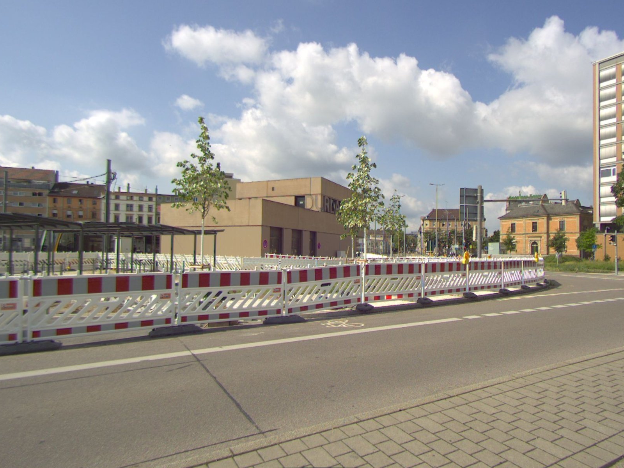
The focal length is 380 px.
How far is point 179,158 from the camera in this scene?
13498 millimetres

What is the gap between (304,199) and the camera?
112 ft

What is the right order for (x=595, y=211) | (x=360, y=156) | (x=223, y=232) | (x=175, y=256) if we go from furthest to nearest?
(x=595, y=211) → (x=223, y=232) → (x=175, y=256) → (x=360, y=156)

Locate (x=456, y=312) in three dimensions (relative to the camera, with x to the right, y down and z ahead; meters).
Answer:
(3.32, 1.73, 8.72)

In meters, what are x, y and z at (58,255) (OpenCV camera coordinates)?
(-15.19, 1.22, 23.50)

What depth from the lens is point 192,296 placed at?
945 centimetres

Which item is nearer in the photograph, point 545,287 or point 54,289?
point 54,289

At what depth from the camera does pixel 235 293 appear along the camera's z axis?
12.6 meters

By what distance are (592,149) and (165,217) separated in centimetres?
8119

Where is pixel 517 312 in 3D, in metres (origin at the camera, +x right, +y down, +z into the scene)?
(4.67, 1.70, 8.56)

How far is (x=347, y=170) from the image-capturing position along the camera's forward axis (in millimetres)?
16019

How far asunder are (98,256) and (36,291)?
71.8 feet

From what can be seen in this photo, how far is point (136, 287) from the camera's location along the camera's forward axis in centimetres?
670

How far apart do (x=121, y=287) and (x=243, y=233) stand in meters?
19.3

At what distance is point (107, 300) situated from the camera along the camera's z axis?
10371mm

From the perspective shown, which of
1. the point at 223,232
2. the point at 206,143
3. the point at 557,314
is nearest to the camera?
the point at 557,314

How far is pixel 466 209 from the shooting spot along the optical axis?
2814 centimetres

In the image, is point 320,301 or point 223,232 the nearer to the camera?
point 320,301

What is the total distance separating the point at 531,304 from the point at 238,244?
19324mm

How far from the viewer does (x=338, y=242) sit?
123 ft

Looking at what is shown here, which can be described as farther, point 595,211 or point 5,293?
point 595,211

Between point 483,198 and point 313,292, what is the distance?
811 inches

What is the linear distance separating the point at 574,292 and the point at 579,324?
6.57m
